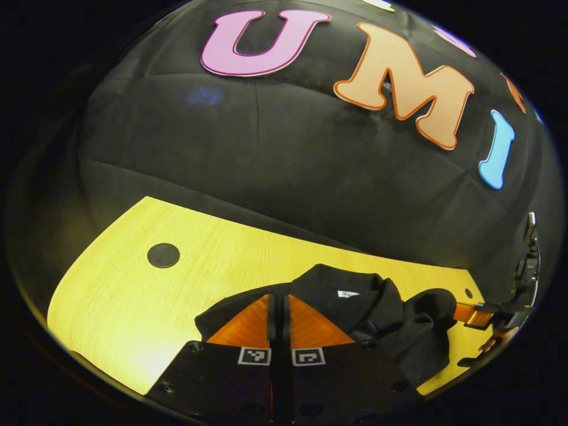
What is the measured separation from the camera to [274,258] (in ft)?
0.954

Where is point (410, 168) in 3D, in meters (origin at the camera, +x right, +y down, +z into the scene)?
(0.280, -0.111, 0.334)

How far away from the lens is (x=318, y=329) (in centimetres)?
8.7

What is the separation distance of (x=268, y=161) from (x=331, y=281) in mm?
281

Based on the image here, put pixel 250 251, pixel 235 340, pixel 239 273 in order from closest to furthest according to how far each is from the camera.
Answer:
pixel 235 340 < pixel 239 273 < pixel 250 251

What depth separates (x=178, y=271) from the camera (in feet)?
0.682

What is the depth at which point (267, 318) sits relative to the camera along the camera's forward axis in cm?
9.9

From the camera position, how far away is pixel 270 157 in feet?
1.198

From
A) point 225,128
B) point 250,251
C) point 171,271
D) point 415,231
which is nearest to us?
point 171,271

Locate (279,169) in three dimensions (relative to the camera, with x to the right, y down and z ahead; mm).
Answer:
(-9, -102, 376)

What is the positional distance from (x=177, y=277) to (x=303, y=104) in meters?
0.391

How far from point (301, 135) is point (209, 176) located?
0.222 meters

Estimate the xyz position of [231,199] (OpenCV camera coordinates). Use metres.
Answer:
(-0.119, -0.036, 0.414)

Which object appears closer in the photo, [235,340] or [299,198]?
[235,340]

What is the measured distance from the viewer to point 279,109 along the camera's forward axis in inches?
12.40

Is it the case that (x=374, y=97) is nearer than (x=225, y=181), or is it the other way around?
(x=374, y=97)

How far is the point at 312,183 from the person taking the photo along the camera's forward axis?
0.383 m

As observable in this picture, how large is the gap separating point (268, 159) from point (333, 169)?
13.6 cm

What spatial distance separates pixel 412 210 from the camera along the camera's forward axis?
0.382 metres

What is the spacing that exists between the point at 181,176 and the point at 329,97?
38.1 centimetres

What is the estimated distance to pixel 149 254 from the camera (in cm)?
20.8

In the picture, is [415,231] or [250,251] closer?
[250,251]
